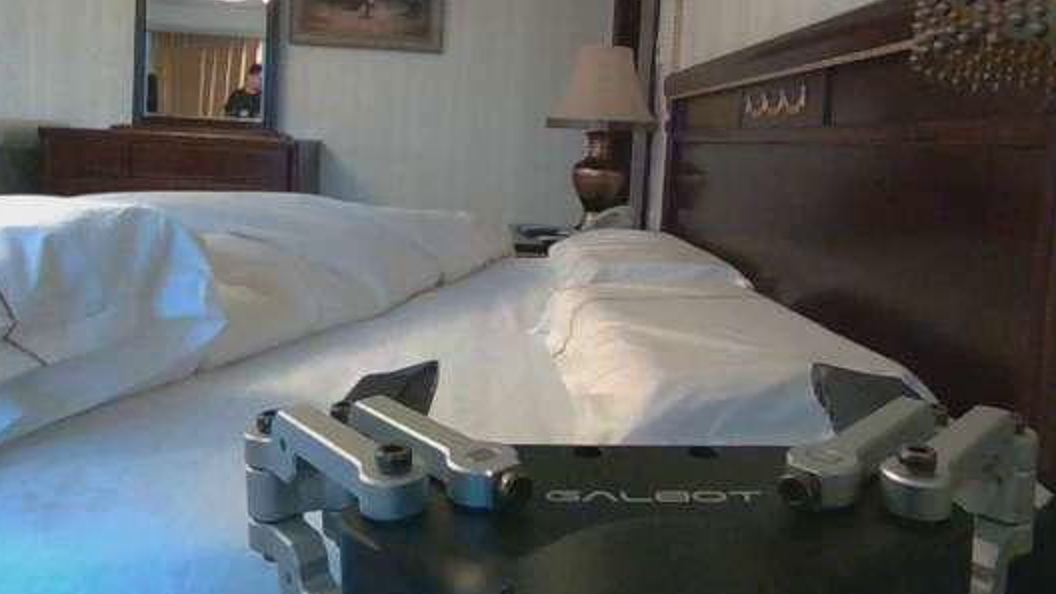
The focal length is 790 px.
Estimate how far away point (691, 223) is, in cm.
228.0
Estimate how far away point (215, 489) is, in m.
0.77
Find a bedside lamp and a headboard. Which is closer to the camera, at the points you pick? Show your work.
Bedside lamp: at (601, 103), depth ≈ 285.4 cm
Headboard: at (955, 231), depth ≈ 99.8 cm
Depths: 99.8 < 285.4
Closer to the camera: headboard
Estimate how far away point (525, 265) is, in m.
2.26
